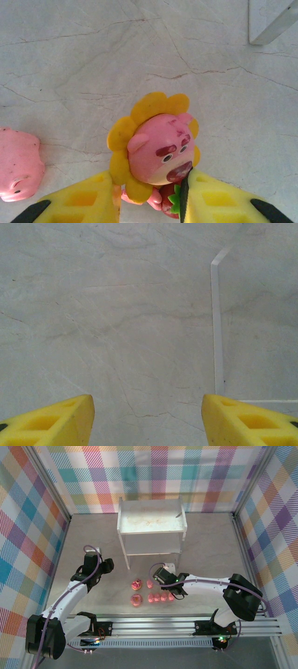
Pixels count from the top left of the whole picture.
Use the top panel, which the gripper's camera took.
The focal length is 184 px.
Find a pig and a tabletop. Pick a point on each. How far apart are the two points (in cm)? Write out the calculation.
Pig: pixel (19, 167), depth ≈ 11.3 cm
Tabletop: pixel (69, 55), depth ≈ 14.3 cm
Gap across the image ≈ 8.1 cm
Depth gap = 14.3 - 11.3 = 3.0 cm
Total distance = sqrt(gap across the image^2 + depth gap^2) = sqrt(8.1^2 + 3.0^2) = 8.6 cm
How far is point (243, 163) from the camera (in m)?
0.127
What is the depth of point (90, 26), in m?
0.145
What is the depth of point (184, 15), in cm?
14.2
